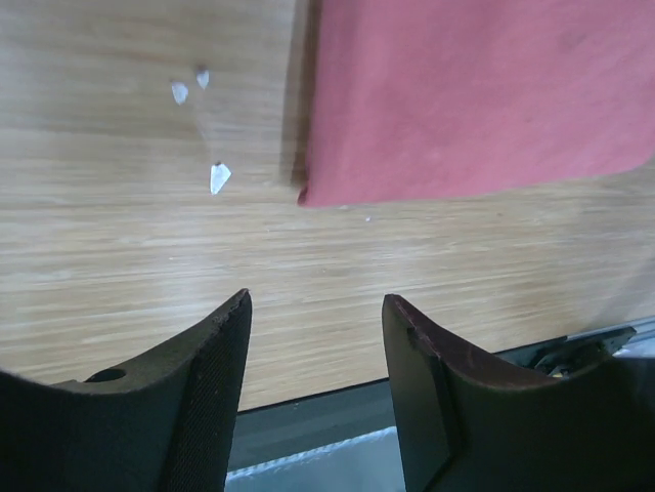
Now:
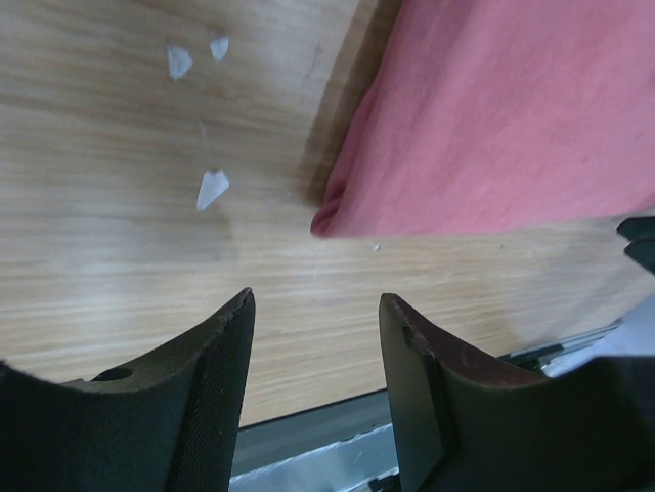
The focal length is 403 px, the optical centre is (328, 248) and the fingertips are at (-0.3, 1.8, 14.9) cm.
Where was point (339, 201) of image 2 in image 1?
[309, 177]
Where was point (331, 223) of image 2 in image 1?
[307, 195]
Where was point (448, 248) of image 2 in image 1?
[441, 217]
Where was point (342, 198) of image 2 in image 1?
[310, 174]
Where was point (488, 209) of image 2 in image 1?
[449, 173]
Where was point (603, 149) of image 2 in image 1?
[545, 108]
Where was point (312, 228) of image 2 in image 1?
[298, 201]
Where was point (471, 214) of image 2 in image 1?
[432, 179]
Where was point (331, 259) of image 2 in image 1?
[330, 231]
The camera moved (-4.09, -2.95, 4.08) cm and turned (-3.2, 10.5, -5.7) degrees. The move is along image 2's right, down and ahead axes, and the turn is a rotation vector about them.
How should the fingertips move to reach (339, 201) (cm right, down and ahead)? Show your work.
Match in image 1: (309, 177)
Lens distortion: small
With the camera's turn undone = (309, 177) rotated by (3.2, -10.5, 5.7) degrees = (242, 146)
Disparity in x = 242 - 339 = -97 px
Pixels from centre = 242 - 328 = -86 px
Depth = (focal length * move right - pixels from centre * move ahead) / disparity = (403 * (-4.09) - (-86) * 4.08) / (-97) = (-1648.27 - (-350.88)) / (-97) = -1297.39 / (-97) = 13.4 cm
Right of the camera = (x - centre x) * depth / focal length = (339 - 328) * 13.4 / 403 = 0.4 cm
Down from the camera = (y - centre y) * depth / focal length = (201 - 248) * 13.4 / 403 = -1.6 cm
From the fingertips = (right, down, depth) - fingertips = (0.4, -1.6, 13.4) - (-0.3, 1.8, 14.9) = (0.7, -3.4, -1.5) cm
Between the fingers? no
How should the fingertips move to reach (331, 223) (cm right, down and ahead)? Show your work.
Match in image 1: (307, 195)
Lens distortion: small
With the camera's turn undone = (307, 195) rotated by (3.2, -10.5, 5.7) degrees = (238, 165)
Disparity in x = 238 - 331 = -93 px
Pixels from centre = 238 - 328 = -90 px
Depth = (focal length * move right - pixels from centre * move ahead) / disparity = (403 * (-4.09) - (-90) * 4.08) / (-93) = (-1648.27 - (-367.2)) / (-93) = -1281.07 / (-93) = 13.8 cm
Right of the camera = (x - centre x) * depth / focal length = (331 - 328) * 13.8 / 403 = 0.1 cm
Down from the camera = (y - centre y) * depth / focal length = (223 - 248) * 13.8 / 403 = -0.9 cm
From the fingertips = (right, down, depth) - fingertips = (0.1, -0.9, 13.8) - (-0.3, 1.8, 14.9) = (0.4, -2.7, -1.1) cm
Between the fingers? no
